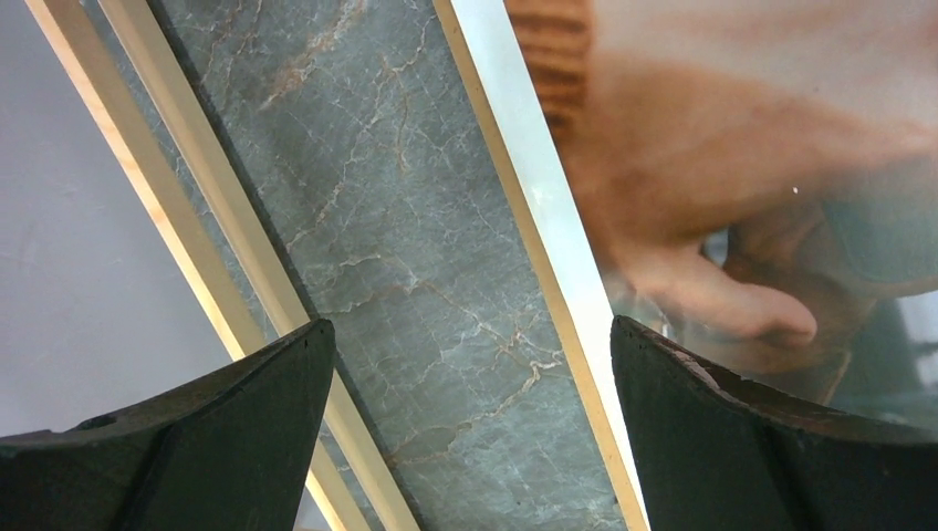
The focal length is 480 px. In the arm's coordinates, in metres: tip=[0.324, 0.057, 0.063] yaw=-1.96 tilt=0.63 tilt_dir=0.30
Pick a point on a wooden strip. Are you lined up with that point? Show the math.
Wooden strip: at (157, 61)
Going straight down, the gripper lands at: (524, 267)
Error right in the image ≈ -0.162 m
Error up in the image ≈ 0.077 m
Image right, in the arm's axes = (cos(yaw), sin(yaw)) = (cos(-1.96), sin(-1.96)) = (-0.379, -0.925)
Image up, in the arm's axes = (-sin(yaw), cos(yaw)) = (0.925, -0.379)
Move = error right × image right + error up × image up = -0.162 × (-0.379, -0.925) + 0.077 × (0.925, -0.379) = (0.133, 0.121) m
New position = tip + move = (0.324, 0.057) + (0.133, 0.121) = (0.457, 0.178) m
Distance to move = √(0.133² + 0.121²) = 0.180 m
Lined up (within 0.02 m)? 0.180 ≥ 0.02, so no
